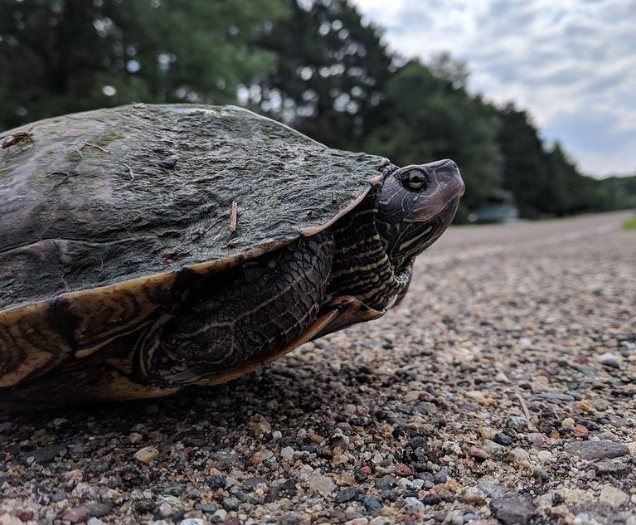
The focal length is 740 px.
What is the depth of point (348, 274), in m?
0.200
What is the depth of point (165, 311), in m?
0.175
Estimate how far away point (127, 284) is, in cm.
16.7
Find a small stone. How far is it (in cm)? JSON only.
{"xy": [595, 449], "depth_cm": 18.0}
